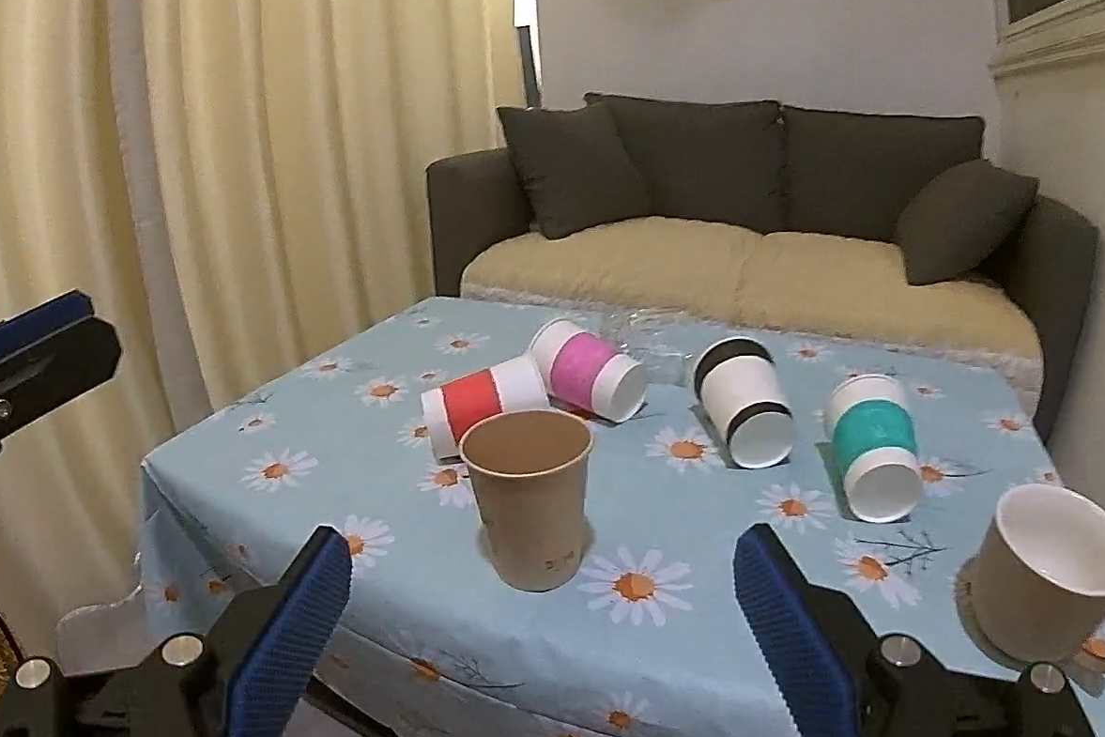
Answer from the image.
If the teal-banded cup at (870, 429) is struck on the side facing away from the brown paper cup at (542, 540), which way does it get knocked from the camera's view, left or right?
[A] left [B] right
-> [A] left
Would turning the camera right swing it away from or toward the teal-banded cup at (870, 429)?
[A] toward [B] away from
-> [A] toward
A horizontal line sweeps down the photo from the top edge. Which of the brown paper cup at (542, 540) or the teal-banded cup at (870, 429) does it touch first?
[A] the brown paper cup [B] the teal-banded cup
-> [B] the teal-banded cup
